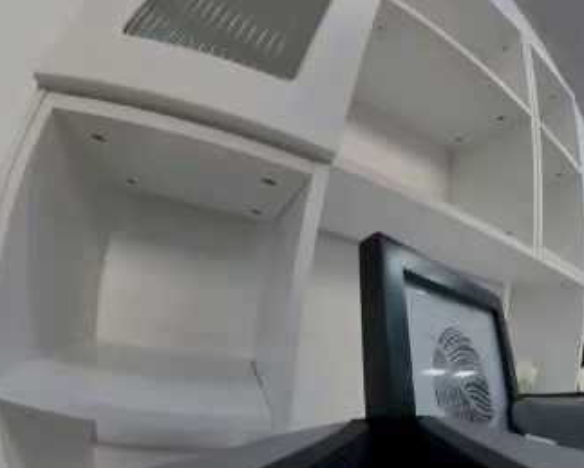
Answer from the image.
- the spot at pixel x=295, y=58 range from camera: 27.7 centimetres.
- the spot at pixel x=331, y=459 depth: 7.1 centimetres.
- 3D dist the spot at pixel x=196, y=411 to the spot at pixel x=449, y=217: 35.1 centimetres.
- the spot at pixel x=292, y=452/the spot at pixel x=449, y=217 farther from lens: The spot at pixel x=449, y=217.
- the spot at pixel x=196, y=411 camera distance: 21.6 centimetres.
- the spot at pixel x=384, y=40 depth from viewpoint: 43.3 centimetres.
- viewer distance to the spot at pixel x=460, y=439: 6.2 centimetres.
- Euclidean distance the spot at pixel x=460, y=439 to the spot at pixel x=295, y=58: 33.4 centimetres.
